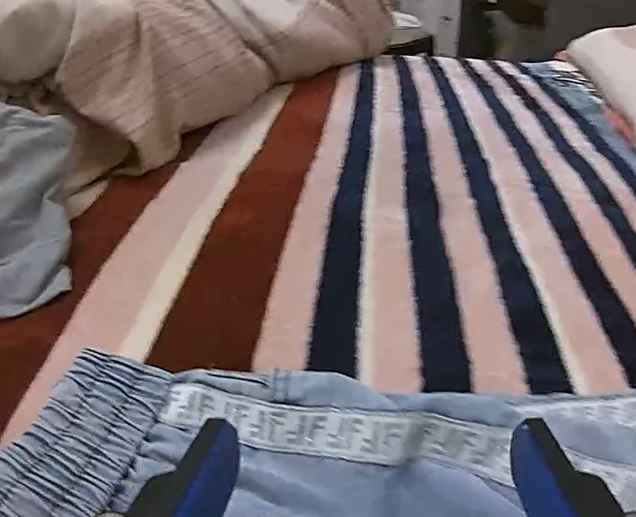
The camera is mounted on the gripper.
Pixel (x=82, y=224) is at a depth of 465 mm.
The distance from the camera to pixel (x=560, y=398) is 267 mm.
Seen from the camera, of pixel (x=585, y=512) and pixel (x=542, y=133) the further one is pixel (x=542, y=133).
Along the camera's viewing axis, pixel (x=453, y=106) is 756 mm out.
